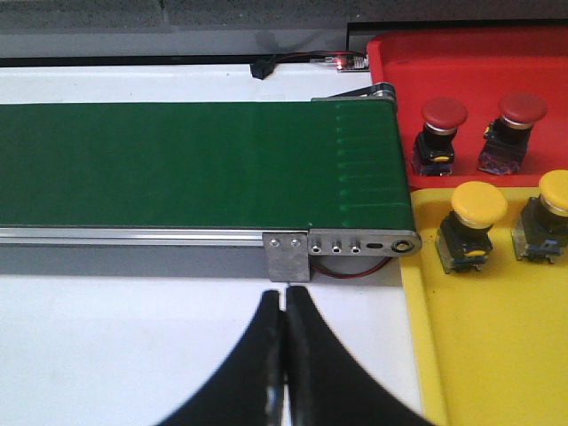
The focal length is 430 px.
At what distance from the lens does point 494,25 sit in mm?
517

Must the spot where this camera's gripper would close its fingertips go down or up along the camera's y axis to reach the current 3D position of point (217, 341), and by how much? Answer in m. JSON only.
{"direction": "down", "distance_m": 0.075}

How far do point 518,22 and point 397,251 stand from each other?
366mm

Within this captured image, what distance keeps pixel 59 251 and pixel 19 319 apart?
0.221 feet

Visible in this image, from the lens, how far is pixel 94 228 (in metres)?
0.332

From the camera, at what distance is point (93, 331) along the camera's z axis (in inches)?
13.81

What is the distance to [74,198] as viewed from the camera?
0.350 meters

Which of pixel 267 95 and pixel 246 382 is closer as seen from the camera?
pixel 246 382

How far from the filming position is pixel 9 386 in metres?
0.326

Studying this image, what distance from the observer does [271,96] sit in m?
0.534

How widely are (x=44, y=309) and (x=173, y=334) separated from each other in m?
0.115

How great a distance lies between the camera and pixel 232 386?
0.071 metres

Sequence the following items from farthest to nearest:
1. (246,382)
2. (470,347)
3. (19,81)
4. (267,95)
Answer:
1. (19,81)
2. (267,95)
3. (470,347)
4. (246,382)

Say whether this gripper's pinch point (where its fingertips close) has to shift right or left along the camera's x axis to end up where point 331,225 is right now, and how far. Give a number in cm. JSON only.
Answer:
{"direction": "right", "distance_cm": 3.2}

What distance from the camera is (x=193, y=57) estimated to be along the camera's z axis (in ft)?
1.926

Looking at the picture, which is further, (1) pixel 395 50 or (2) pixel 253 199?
(1) pixel 395 50

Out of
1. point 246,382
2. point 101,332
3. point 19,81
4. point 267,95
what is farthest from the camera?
point 19,81

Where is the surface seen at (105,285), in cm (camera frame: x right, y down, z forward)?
(-15.7, 7.0, 37.7)

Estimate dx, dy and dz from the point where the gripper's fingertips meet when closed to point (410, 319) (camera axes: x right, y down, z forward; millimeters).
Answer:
(88, 51, 196)

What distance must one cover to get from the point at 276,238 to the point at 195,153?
0.367 ft

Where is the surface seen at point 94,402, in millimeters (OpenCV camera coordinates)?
(-138, 143, 316)

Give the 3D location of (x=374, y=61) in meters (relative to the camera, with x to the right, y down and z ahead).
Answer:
(0.103, -0.167, 0.512)

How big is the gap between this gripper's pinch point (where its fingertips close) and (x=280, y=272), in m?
0.237

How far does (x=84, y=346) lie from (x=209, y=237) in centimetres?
13.4

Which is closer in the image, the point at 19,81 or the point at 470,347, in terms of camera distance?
the point at 470,347

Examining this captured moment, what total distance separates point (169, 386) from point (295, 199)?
0.166 meters

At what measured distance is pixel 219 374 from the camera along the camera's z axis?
7.5 centimetres
